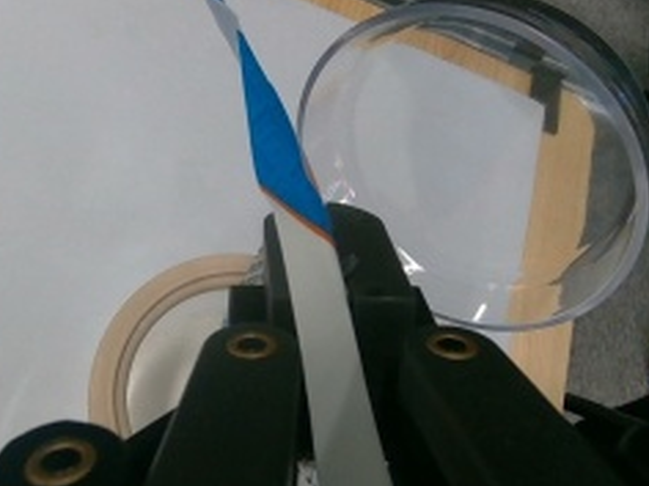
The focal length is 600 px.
Of the spot at pixel x=565, y=308 and the spot at pixel x=86, y=111, the camera is closer to the spot at pixel x=565, y=308.
The estimated distance from the spot at pixel x=565, y=308 to the spot at pixel x=325, y=319 is 7 cm.
The camera's distance to the spot at pixel x=325, y=319 comes out to 9 cm.
From where the picture was taken, the spot at pixel x=342, y=130 is about 13 cm away.
